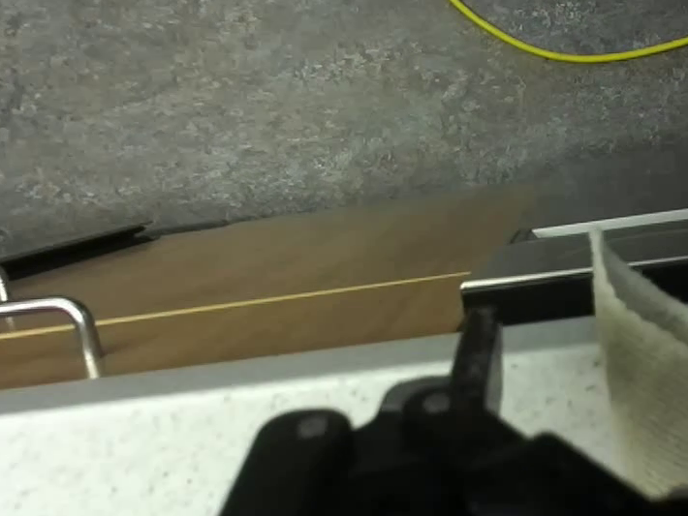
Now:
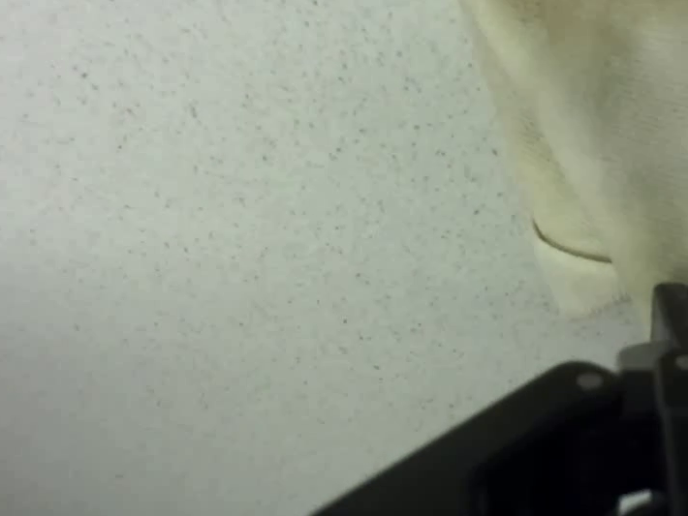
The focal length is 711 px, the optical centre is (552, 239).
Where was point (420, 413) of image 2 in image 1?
out of view
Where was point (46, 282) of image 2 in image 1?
out of view
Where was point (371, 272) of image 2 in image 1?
out of view
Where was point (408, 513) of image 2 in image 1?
on the gripper
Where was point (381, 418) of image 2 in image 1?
out of view
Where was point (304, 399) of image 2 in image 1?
out of view
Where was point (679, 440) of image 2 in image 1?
on the gripper
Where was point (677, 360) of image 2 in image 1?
on the gripper
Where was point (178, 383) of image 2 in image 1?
out of view
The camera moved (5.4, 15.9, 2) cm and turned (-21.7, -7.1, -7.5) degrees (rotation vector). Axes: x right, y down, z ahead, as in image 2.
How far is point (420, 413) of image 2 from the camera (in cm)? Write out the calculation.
In image 1: out of view, so can't triangulate
Depth by eye ≈ 35.6 cm
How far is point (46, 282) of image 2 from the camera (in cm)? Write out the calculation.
In image 1: out of view, so can't triangulate
Depth by eye ≈ 36.9 cm
